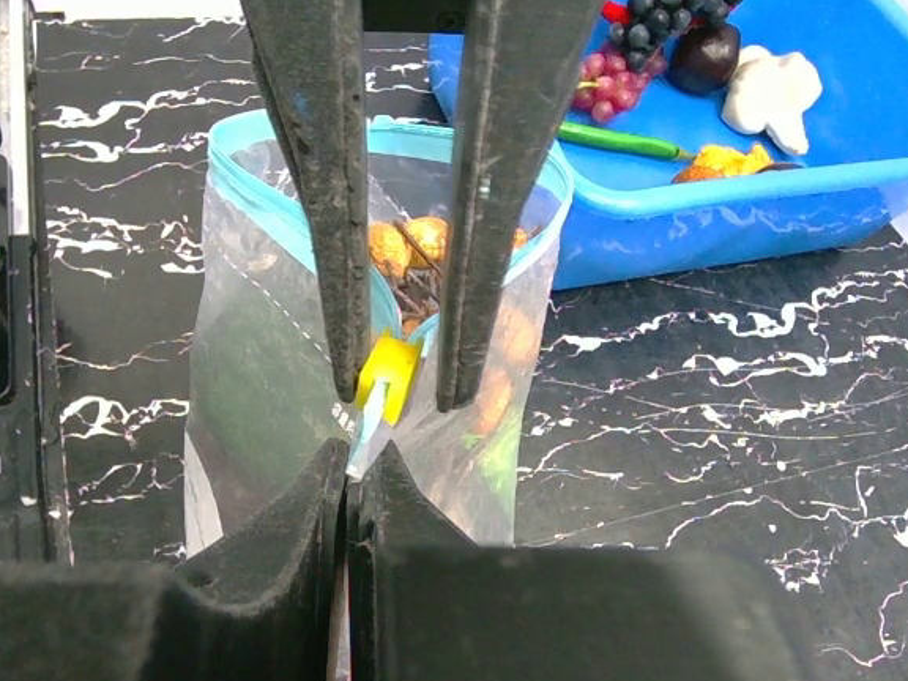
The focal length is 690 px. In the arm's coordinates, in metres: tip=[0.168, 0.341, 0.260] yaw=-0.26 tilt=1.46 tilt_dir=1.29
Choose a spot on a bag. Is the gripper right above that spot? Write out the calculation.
Bag: pixel (265, 410)
Spot straight below the gripper: (352, 449)
Offset right in the picture: about -0.020 m
Offset up in the picture: about 0.029 m
Picture right, in the arm's axes = (cos(yaw), sin(yaw)) = (cos(-0.26), sin(-0.26)) = (0.966, -0.257)
Picture up, in the arm's axes = (-sin(yaw), cos(yaw)) = (0.257, 0.966)
Move = offset right * picture right + offset up * picture up = -0.020 * (0.966, -0.257) + 0.029 * (0.257, 0.966) = (-0.012, 0.033) m
New position = tip + move = (0.168, 0.341) + (-0.012, 0.033) = (0.156, 0.374) m
Length of the move = sqrt((-0.012)^2 + 0.033^2) = 0.035 m
Lined up (within 0.02 m)? 0.035 >= 0.02, so no
